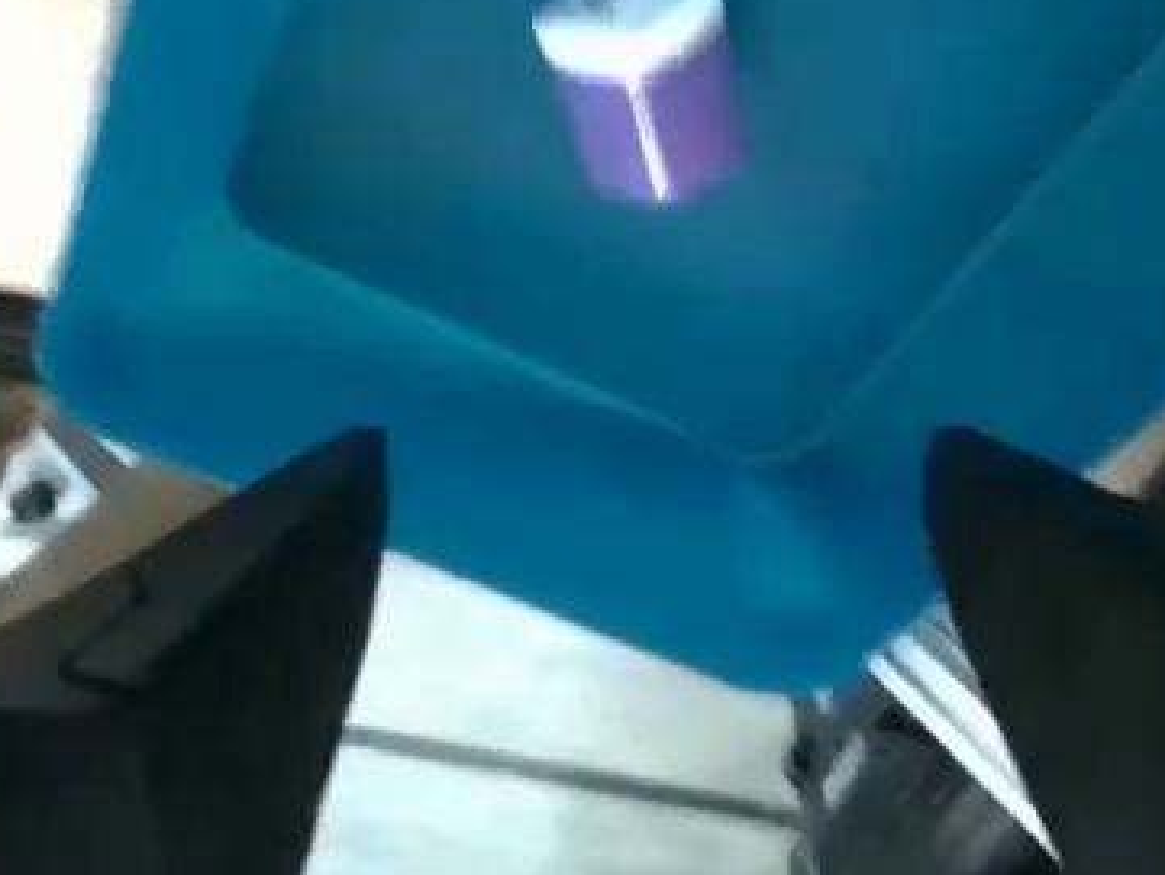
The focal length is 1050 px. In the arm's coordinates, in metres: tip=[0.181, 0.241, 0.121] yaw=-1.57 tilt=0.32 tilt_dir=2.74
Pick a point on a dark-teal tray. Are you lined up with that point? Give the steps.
Dark-teal tray: at (998, 205)
Going straight down, the gripper lands at: (705, 19)
Offset right in the image ~ 0.068 m
Offset up in the image ~ -0.046 m
Image right, in the arm's axes = (cos(yaw), sin(yaw)) = (cos(-1.57), sin(-1.57)) = (0.001, -1.000)
Image up, in the arm's axes = (-sin(yaw), cos(yaw)) = (1.000, 0.001)
Move = offset right * image right + offset up * image up = 0.068 * (0.001, -1.000) + (-0.046) * (1.000, 0.001) = (-0.046, -0.068) m
New position = tip + move = (0.181, 0.241) + (-0.046, -0.068) = (0.135, 0.173) m
Distance to move = sqrt((-0.046)**2 + (-0.068)**2) = 0.082 m
Lined up (within 0.02 m)? 0.082 >= 0.02, so no
